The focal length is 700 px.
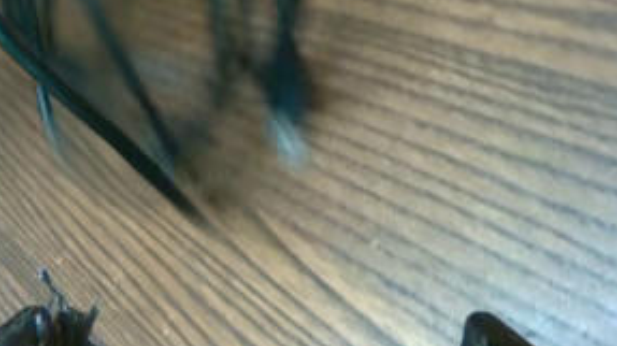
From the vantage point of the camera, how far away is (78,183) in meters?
0.294

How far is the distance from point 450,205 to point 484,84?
43 mm

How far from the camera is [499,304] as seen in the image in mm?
218

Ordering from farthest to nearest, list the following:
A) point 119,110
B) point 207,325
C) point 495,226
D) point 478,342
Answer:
point 119,110 > point 207,325 > point 495,226 > point 478,342

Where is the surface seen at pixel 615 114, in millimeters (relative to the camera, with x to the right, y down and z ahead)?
(95, -19, 221)

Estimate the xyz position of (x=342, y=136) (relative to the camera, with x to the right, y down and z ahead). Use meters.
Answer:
(0.012, -0.014, 0.254)

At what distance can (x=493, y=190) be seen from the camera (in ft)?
0.750

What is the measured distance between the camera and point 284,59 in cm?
27.3

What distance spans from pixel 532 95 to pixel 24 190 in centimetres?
21.4

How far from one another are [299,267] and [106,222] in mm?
88

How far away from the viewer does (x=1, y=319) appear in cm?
28.7

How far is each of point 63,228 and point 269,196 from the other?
0.094 m

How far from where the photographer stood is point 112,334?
265mm

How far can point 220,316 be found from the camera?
25.1 cm

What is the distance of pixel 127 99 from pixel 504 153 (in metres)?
0.159

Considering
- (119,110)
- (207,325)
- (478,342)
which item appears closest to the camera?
(478,342)

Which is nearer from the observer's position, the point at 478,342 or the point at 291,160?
the point at 478,342

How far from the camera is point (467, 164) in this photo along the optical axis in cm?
23.4

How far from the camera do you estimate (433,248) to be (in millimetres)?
231

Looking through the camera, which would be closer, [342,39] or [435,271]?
[435,271]

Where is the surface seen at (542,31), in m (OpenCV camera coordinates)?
(0.080, -0.049, 0.238)

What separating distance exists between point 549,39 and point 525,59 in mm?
10

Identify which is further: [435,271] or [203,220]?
[203,220]
